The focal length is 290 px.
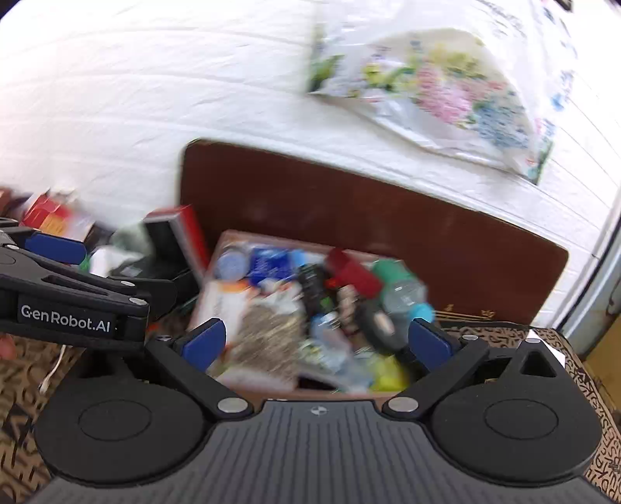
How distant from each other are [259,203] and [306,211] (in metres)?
0.073

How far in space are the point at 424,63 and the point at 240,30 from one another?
10.37 inches

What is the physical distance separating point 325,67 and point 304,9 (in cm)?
11.7

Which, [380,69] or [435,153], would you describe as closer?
[380,69]

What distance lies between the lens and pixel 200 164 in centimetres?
40.2

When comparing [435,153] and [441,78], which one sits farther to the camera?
[435,153]

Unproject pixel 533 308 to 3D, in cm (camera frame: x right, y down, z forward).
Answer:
(55.8, 15.0, 59.1)

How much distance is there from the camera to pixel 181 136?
15.33 inches

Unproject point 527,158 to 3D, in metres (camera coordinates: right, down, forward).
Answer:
(0.352, -0.156, 0.377)

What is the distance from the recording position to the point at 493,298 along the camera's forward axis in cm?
55.9

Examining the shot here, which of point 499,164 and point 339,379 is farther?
point 499,164

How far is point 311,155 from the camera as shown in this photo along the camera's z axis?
42.5 cm

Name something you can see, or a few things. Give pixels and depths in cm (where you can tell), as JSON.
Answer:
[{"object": "red box", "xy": [349, 271], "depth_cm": 39.4}, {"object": "patterned brown-and-cream cloth", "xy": [582, 372]}, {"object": "light-blue cap", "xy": [423, 313]}, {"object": "dark brown board", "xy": [368, 217], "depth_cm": 45.8}]

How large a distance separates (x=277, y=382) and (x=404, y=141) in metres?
0.385

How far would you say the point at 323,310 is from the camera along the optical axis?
326 mm

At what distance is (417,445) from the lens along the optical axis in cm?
4.4

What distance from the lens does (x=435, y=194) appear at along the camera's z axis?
1.543ft

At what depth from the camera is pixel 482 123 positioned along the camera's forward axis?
0.371 metres
